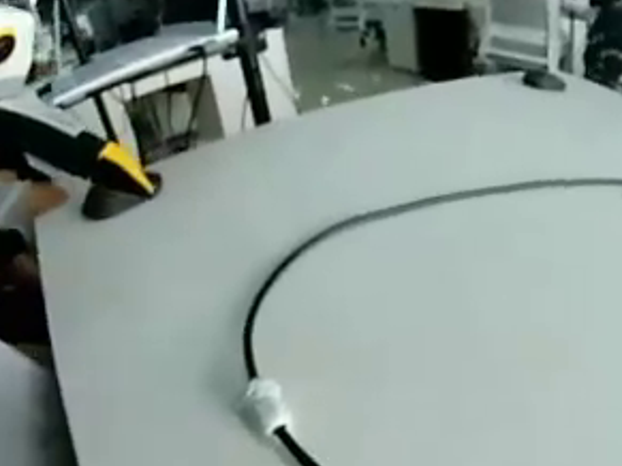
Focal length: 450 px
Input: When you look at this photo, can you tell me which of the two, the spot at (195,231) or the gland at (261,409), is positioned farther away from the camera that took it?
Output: The spot at (195,231).
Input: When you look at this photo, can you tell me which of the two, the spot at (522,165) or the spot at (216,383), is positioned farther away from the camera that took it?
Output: The spot at (522,165).
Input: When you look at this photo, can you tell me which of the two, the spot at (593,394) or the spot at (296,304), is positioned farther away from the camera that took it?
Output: The spot at (296,304).
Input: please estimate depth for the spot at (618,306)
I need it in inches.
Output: 11.2 inches.
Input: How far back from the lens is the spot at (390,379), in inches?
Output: 9.9 inches.
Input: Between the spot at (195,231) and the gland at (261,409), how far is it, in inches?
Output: 9.3 inches.
